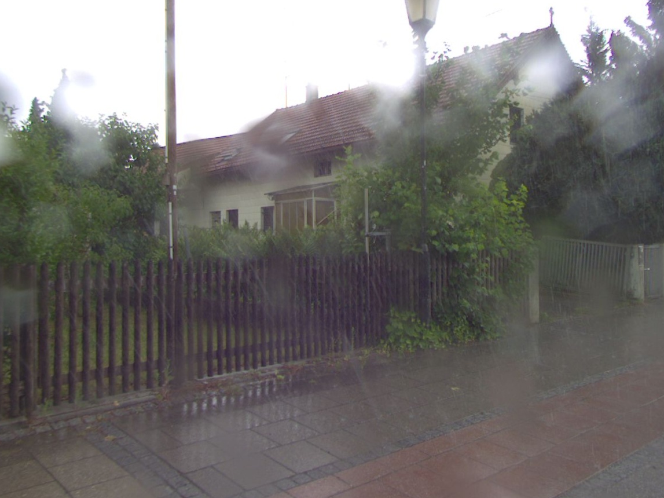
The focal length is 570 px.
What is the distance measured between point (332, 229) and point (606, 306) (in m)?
5.69

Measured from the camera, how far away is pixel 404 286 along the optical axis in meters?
6.87

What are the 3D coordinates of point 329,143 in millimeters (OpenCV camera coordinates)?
(-100, -3257, 18422)

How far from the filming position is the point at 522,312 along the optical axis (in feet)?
27.6

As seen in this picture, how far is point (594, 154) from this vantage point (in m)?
12.3

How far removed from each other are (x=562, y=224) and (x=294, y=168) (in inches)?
392

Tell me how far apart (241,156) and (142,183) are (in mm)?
11750

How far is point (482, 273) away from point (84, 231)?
527cm

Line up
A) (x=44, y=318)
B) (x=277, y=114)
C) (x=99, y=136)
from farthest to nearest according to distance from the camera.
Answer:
(x=277, y=114) > (x=99, y=136) > (x=44, y=318)

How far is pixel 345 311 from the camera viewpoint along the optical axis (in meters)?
7.14

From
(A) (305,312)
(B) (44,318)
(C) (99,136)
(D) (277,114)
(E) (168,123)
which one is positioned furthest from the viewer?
(D) (277,114)

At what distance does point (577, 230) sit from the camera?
13.4m

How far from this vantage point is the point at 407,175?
8.43m

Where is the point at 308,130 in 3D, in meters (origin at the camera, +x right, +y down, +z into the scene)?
(-0.88, -4.30, 21.48)

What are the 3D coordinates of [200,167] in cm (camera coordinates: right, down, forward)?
(-585, -351, 2498)

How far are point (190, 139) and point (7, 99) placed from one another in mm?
27141

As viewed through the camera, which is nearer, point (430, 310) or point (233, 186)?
point (430, 310)

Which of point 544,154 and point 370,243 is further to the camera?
point 544,154

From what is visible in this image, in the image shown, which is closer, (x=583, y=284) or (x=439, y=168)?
(x=439, y=168)

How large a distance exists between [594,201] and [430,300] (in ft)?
23.4

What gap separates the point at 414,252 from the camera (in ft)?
22.9

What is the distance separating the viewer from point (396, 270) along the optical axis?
6.71 metres

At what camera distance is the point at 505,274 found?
8194mm
